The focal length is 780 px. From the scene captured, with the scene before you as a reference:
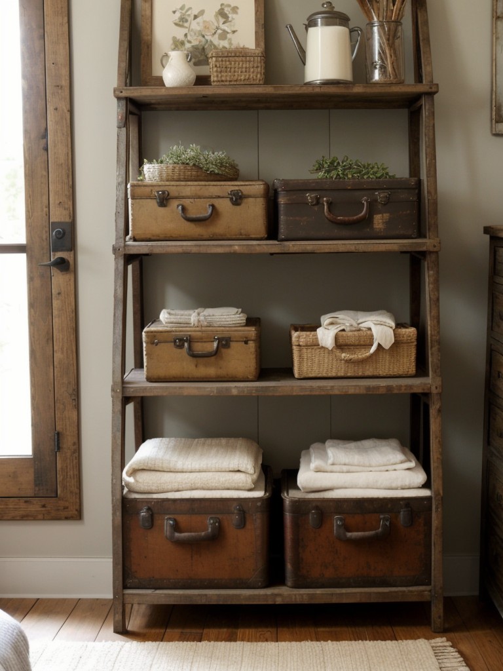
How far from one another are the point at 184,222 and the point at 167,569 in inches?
42.3

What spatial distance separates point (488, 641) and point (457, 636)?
0.10m

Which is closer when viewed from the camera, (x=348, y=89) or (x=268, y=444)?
(x=348, y=89)

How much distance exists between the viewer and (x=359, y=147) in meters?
2.64

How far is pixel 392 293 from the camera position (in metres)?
2.71

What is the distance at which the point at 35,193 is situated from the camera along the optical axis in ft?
8.74

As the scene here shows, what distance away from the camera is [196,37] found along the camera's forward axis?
2.57m

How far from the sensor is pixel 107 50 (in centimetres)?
262

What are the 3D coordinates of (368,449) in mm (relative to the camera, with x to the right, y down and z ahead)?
(378, 369, 2506)

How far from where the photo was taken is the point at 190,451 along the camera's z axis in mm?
2496

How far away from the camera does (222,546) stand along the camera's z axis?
2.41 m

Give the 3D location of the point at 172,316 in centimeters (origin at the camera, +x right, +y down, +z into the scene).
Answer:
(-24, -6, 240)

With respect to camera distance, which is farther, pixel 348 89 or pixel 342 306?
pixel 342 306

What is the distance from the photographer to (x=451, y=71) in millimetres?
2613

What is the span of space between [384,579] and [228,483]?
0.57 metres

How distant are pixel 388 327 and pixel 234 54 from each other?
95 centimetres

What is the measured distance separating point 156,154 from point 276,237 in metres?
0.52

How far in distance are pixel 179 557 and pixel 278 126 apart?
1458 millimetres

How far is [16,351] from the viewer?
2.75 m

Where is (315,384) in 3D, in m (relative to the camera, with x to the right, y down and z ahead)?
(0.19, 0.15, 2.37)
